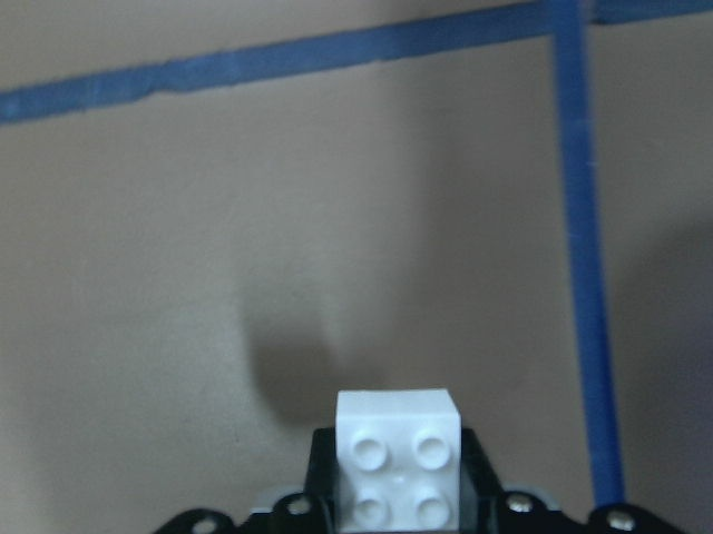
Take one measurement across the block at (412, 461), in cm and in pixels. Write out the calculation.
Actual span: about 3.2 cm
Edge pixels: (338, 461), (459, 461)
Span in pixels = 459 - 338 = 121 px
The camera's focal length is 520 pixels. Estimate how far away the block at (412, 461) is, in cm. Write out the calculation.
Distance from the camera = focal length * actual span / span in pixels = 520 * 3.2 / 121 = 13.8 cm
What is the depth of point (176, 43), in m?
0.162
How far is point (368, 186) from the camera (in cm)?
16.4
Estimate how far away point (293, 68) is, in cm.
16.1
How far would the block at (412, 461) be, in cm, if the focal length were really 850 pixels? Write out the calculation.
Distance from the camera = focal length * actual span / span in pixels = 850 * 3.2 / 121 = 22.5 cm
